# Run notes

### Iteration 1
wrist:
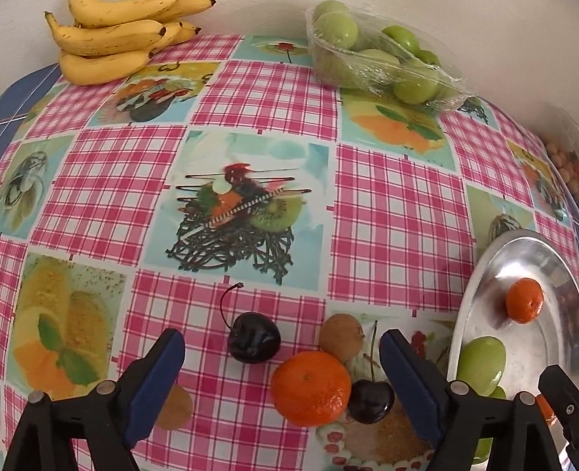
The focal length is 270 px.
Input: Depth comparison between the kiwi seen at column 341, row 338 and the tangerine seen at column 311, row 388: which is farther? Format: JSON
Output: {"value": "kiwi"}
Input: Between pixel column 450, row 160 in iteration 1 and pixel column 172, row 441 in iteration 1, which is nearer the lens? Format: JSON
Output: {"value": "pixel column 172, row 441 in iteration 1"}

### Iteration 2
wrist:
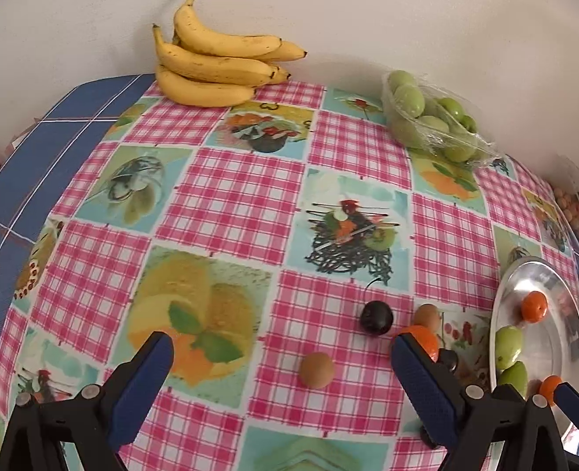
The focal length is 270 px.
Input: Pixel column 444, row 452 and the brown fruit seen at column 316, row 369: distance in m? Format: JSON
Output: {"value_m": 0.154}
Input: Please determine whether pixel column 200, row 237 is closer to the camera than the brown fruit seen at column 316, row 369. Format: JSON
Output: {"value": false}
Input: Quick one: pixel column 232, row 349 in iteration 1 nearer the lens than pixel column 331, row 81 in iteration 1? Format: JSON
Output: {"value": true}
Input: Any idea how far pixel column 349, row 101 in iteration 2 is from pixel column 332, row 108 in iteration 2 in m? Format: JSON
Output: {"value_m": 0.041}
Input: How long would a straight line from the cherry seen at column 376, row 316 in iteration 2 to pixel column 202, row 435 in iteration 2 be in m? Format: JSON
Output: {"value_m": 0.162}
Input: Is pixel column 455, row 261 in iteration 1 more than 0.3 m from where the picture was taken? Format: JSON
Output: {"value": false}
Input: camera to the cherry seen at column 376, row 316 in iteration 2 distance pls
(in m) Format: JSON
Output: {"value_m": 0.194}
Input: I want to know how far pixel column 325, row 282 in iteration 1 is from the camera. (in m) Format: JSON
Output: {"value_m": 0.165}
